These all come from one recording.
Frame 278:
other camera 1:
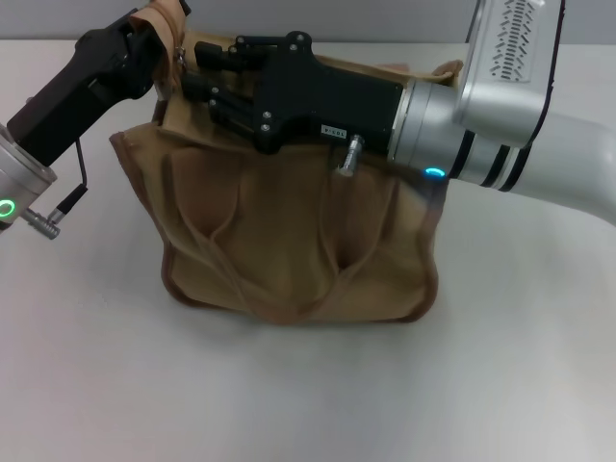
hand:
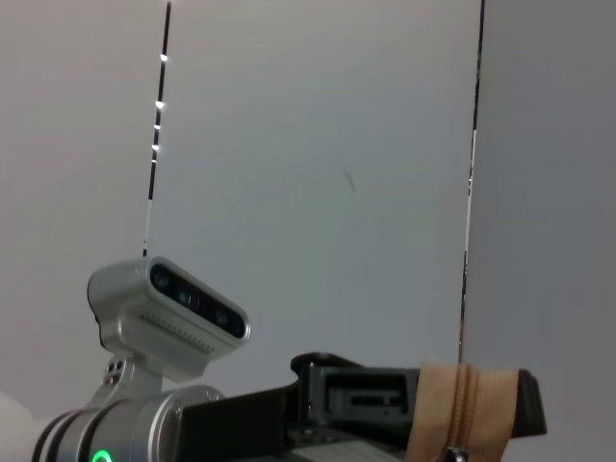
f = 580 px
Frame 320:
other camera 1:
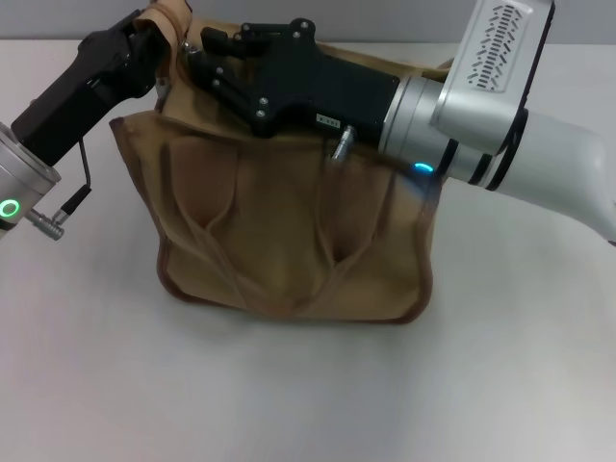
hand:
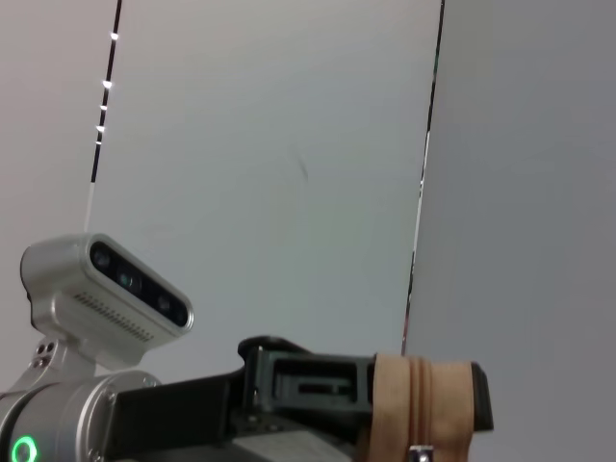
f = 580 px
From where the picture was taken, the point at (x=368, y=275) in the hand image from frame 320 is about 80.2 centimeters away.
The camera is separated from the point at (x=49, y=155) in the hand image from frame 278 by 64.9 centimeters.
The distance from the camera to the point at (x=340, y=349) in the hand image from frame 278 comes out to 75.7 centimeters.
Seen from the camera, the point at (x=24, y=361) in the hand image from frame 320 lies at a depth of 63.1 centimeters.
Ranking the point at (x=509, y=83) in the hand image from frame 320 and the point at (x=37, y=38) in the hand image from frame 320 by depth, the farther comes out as the point at (x=509, y=83) in the hand image from frame 320.
